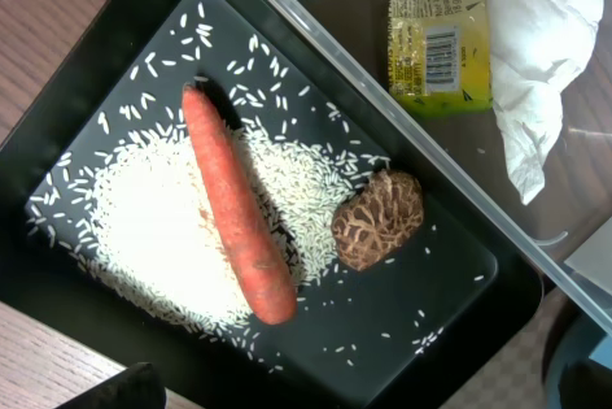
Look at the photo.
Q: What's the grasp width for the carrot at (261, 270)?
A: 0.9 in
